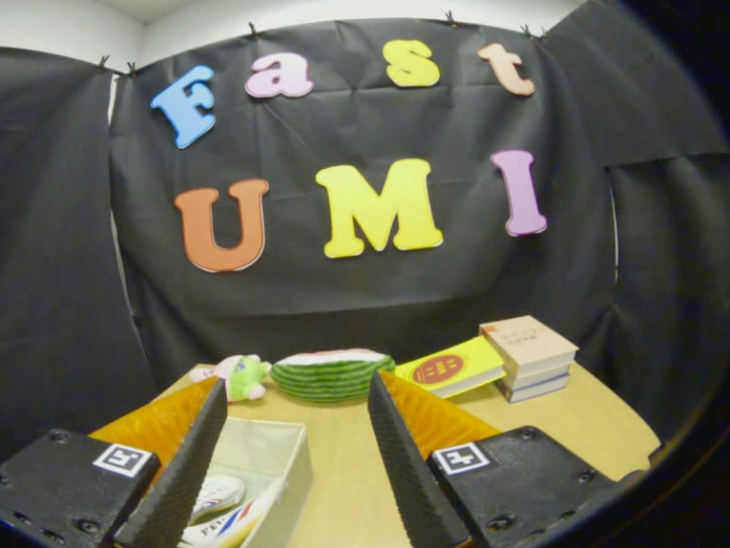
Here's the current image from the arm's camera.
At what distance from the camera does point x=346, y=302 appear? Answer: about 89.8 cm
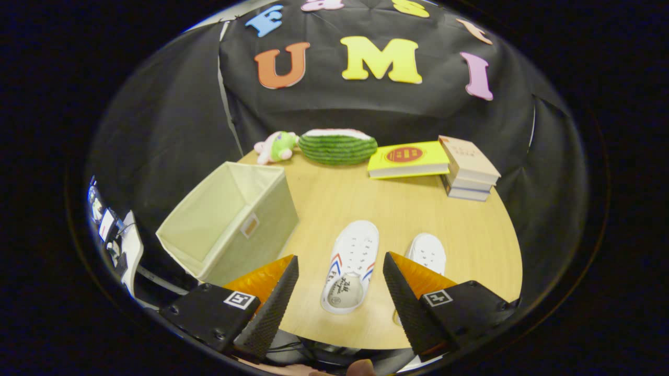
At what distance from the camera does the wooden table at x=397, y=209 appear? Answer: about 43.2 cm
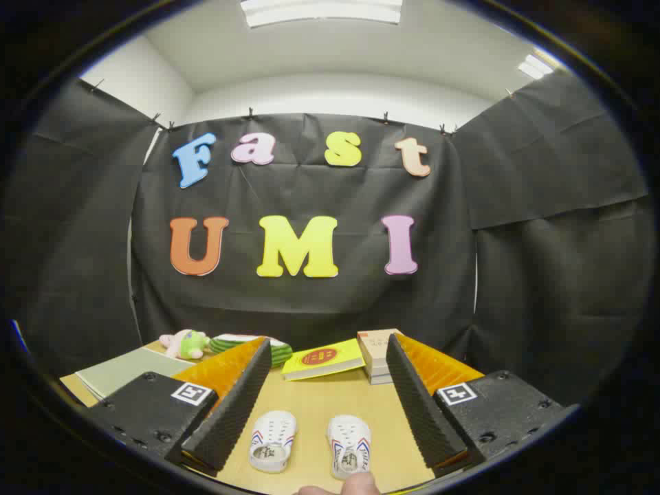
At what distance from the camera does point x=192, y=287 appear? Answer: about 85.8 cm
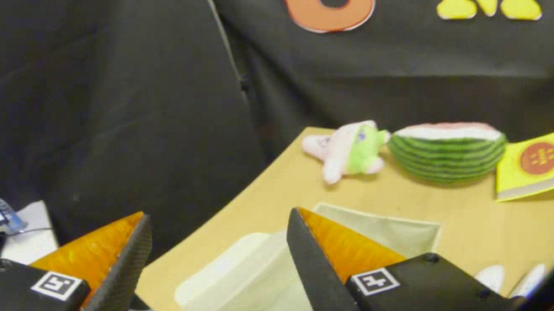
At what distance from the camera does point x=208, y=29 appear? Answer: about 77.3 cm
